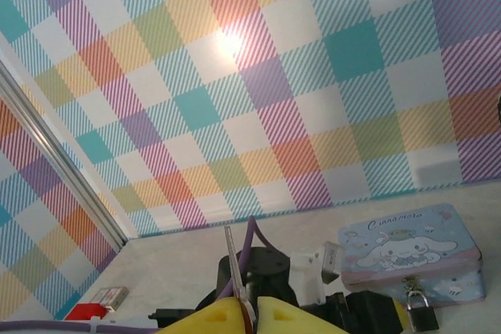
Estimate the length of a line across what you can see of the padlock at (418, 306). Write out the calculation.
Physical size ≈ 5.2 cm
Edge pixels: (413, 289), (426, 330)
Size in pixels = √((426 − 413)² + (330 − 289)²) = 43 px
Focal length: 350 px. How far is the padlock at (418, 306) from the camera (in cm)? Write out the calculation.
Distance from the camera = focal length × physical size ÷ size in pixels = 350 × 5.2 ÷ 43 = 42.3 cm
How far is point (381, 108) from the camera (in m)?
0.656
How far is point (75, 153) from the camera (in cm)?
98.0
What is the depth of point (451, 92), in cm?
60.4
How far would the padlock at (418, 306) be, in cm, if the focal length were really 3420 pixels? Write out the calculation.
Distance from the camera = focal length × physical size ÷ size in pixels = 3420 × 5.2 ÷ 43 = 413.6 cm
